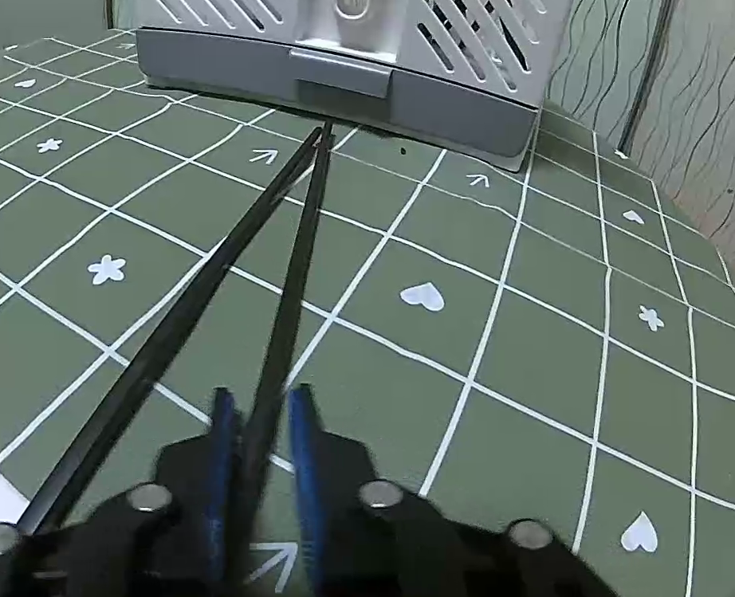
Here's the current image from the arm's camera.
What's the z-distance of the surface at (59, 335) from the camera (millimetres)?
around 127 mm

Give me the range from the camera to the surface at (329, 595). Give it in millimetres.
around 67 mm

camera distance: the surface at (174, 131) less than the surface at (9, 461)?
no

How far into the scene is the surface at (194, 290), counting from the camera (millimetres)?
around 151 mm

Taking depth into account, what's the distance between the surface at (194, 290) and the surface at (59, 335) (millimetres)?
around 46 mm

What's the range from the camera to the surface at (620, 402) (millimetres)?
around 155 mm

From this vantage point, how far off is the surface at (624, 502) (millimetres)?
around 128 mm

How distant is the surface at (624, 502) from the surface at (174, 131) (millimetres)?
around 248 mm

